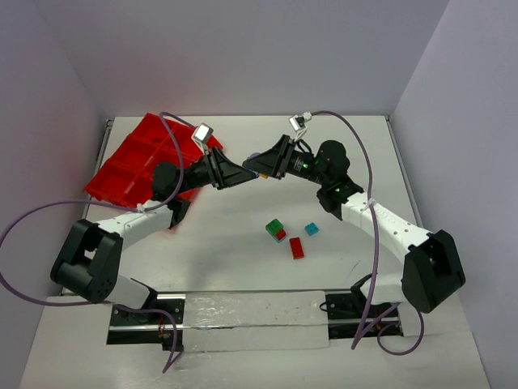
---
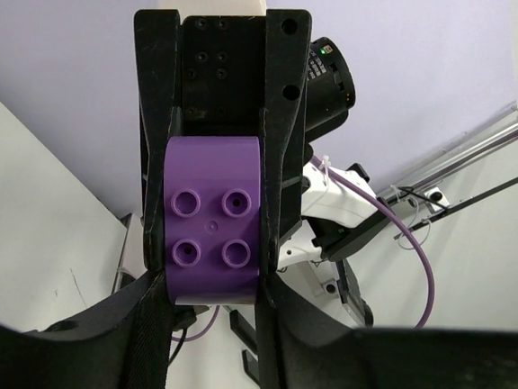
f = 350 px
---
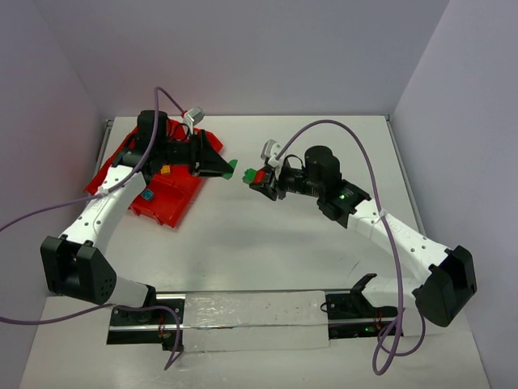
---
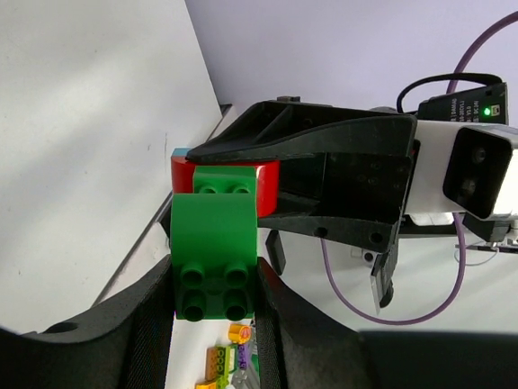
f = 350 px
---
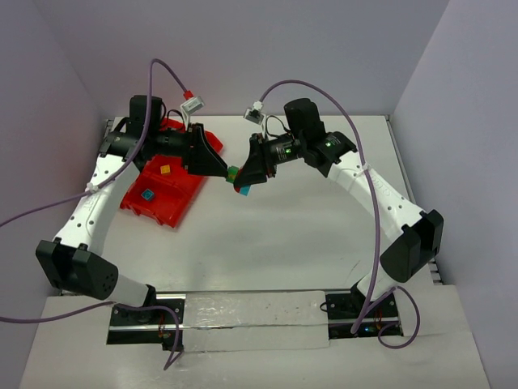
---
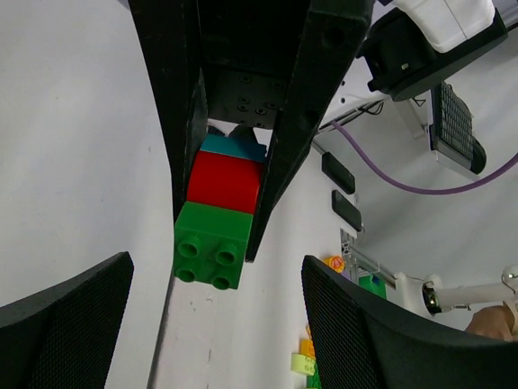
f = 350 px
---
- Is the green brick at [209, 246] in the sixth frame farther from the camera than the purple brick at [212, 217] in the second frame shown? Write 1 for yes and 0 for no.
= 1
